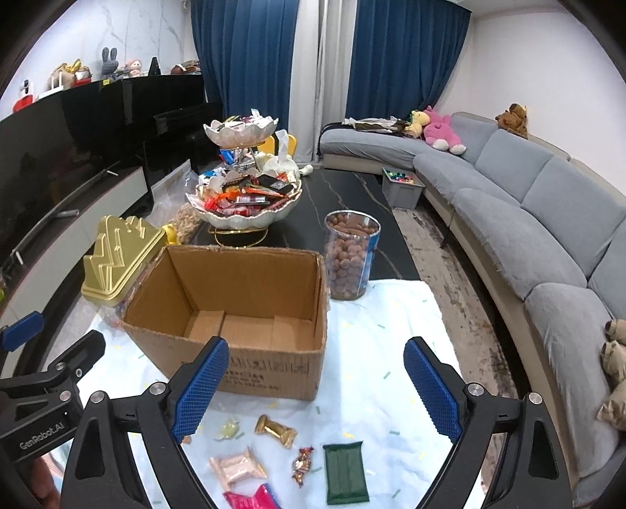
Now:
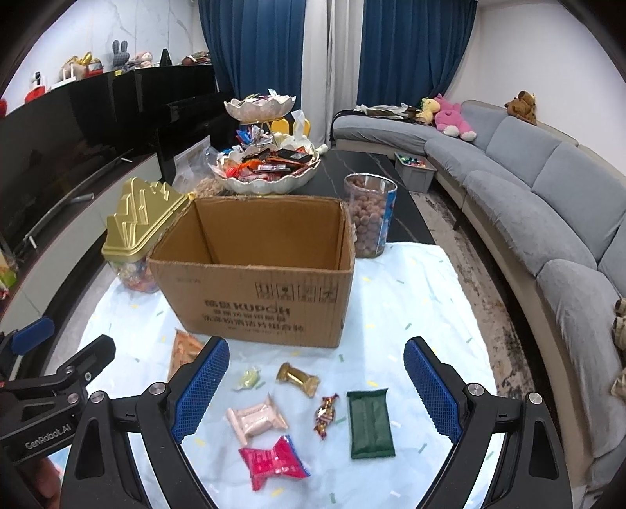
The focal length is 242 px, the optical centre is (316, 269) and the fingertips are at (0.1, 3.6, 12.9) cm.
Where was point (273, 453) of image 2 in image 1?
[254, 501]
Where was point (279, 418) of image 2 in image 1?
[259, 469]
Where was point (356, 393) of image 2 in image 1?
[332, 446]
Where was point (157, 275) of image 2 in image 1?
[132, 336]
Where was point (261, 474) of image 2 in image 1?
out of view
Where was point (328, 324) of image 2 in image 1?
[303, 386]
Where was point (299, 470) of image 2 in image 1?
out of view
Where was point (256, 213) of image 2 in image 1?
[230, 263]
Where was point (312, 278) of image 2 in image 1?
[283, 357]
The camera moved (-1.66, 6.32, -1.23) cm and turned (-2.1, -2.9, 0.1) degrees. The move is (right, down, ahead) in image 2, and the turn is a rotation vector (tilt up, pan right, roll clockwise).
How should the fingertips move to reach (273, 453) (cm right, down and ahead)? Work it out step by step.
In image 1: (254, 501)
Lens distortion: too large to triangulate
Estimated depth ~ 19.5 cm
Right of the camera ~ -4.5 cm
Down from the camera ~ 19.2 cm
Offset = (right, down, depth) - fingertips = (-4.5, 19.2, 19.5) - (0.1, 3.6, 12.9) = (-4.6, 15.6, 6.6) cm
Is that point where the fingertips would close? no
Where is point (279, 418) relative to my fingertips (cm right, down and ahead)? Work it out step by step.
In image 1: (259, 469)
Lens distortion: too large to triangulate
Estimated depth ~ 23.5 cm
Right of the camera ~ -4.2 cm
Down from the camera ~ 17.0 cm
Offset = (right, down, depth) - fingertips = (-4.2, 17.0, 23.5) - (0.1, 3.6, 12.9) = (-4.3, 13.4, 10.6) cm
Is that point where the fingertips would close? no
